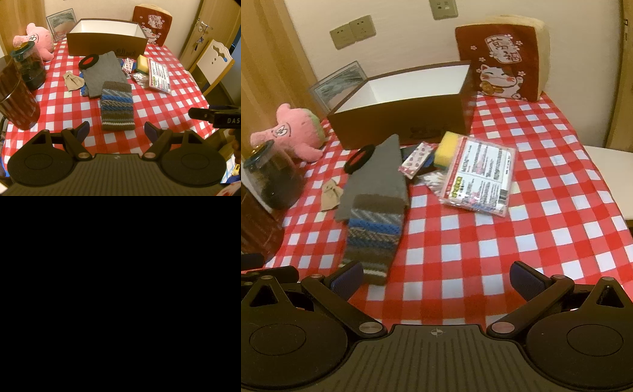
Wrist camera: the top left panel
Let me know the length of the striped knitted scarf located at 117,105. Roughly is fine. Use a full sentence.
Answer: The physical length of the striped knitted scarf located at 117,105 comes to roughly 14cm.
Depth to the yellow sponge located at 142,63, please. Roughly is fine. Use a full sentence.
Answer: The yellow sponge located at 142,63 appears at a camera distance of 41cm.
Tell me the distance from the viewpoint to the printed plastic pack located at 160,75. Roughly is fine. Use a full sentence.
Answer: The camera is separated from the printed plastic pack located at 160,75 by 41cm.
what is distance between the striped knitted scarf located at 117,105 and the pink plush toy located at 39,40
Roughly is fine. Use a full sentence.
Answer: distance from the striped knitted scarf located at 117,105 to the pink plush toy located at 39,40 is roughly 43cm
